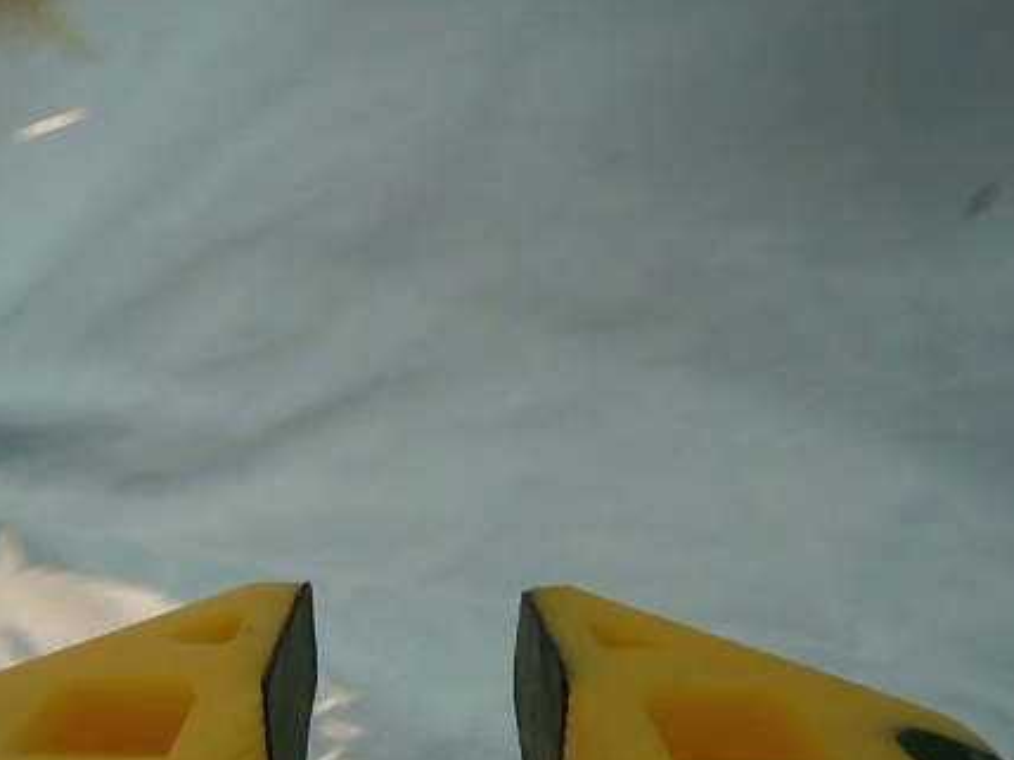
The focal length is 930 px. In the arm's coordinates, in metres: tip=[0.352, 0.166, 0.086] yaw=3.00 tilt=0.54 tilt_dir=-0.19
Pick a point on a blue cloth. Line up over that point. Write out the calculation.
Blue cloth: pixel (610, 178)
Where the gripper would land: (634, 356)
Gap right in the picture ≈ -0.006 m
Gap up in the picture ≈ 0.027 m
Picture right, in the arm's axes = (cos(yaw), sin(yaw)) = (cos(3.00), sin(3.00)) = (-0.990, 0.141)
Picture up, in the arm's axes = (-sin(yaw), cos(yaw)) = (-0.141, -0.990)
Move = gap right × picture right + gap up × picture up = -0.006 × (-0.990, 0.141) + 0.027 × (-0.141, -0.990) = (0.002, -0.028) m
New position = tip + move = (0.352, 0.166) + (0.002, -0.028) = (0.354, 0.138) m
Distance to move = √(0.002² + (-0.028)²) = 0.028 m
Lined up already (within 0.02 m)? 0.028 ≥ 0.02, so no
